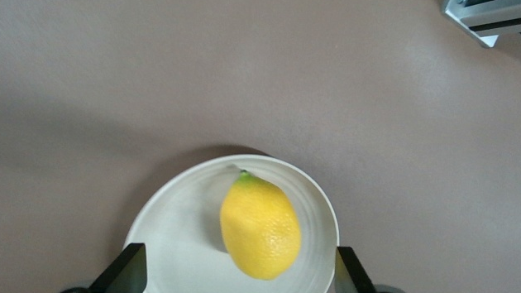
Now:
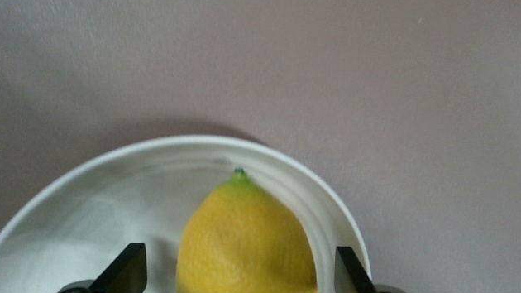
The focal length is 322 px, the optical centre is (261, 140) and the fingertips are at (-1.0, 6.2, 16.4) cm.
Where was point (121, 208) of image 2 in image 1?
[182, 204]
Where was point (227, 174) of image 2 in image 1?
[237, 173]
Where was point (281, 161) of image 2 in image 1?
[266, 160]
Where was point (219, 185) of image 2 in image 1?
[234, 181]
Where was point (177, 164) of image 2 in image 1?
[206, 174]
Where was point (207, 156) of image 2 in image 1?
[222, 166]
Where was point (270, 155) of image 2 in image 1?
[261, 158]
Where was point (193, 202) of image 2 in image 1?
[220, 192]
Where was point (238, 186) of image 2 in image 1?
[245, 180]
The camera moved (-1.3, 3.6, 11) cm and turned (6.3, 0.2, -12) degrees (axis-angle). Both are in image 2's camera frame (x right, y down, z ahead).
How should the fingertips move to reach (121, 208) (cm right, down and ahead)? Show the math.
Same point in image 1: (182, 204)
Lens distortion: small
Without the rotation = (182, 204) rotated by (-6.3, -0.2, 12) degrees = (163, 223)
Parallax in x = 163 - 121 = 42 px
Pixels from centre = 163 - 261 = -98 px
Depth = (focal length × move right - pixels from centre × move ahead) / parallax = (322 × (-1.3) - (-98) × 11) / 42 = (-418.6 - (-1078)) / 42 = 659.4 / 42 = 15.7 cm
Right of the camera = (x - centre x) × depth / focal length = (121 - 261) × 15.7 / 322 = -6.8 cm
Down from the camera = (y - centre y) × depth / focal length = (208 - 140) × 15.7 / 322 = 3.3 cm
From the fingertips = (right, down, depth) - fingertips = (-6.8, 3.3, 15.7) - (-1.0, 6.2, 16.4) = (-5.8, -2.9, -0.7) cm
If I closed now, would that point be between the fingertips? no
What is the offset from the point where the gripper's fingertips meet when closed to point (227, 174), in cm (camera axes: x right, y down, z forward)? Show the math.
Same point in image 1: (237, 173)
Lens distortion: small
Without the rotation = (237, 173) rotated by (-6.3, -0.2, 12) degrees = (225, 203)
Parallax in y = 203 - 174 = 29 px
Pixels from centre = 203 - 140 = 63 px
Depth = (focal length × move down - pixels from centre × move ahead) / parallax = (322 × 3.6 - 63 × 11) / 29 = (1159.2 - 693) / 29 = 466.2 / 29 = 16.1 cm
Right of the camera = (x - centre x) × depth / focal length = (227 - 261) × 16.1 / 322 = -1.7 cm
Down from the camera = (y - centre y) × depth / focal length = (174 - 140) × 16.1 / 322 = 1.7 cm
From the fingertips = (right, down, depth) - fingertips = (-1.7, 1.7, 16.1) - (-1.0, 6.2, 16.4) = (-0.7, -4.5, -0.3) cm
If I closed now, would that point be between the fingertips? no
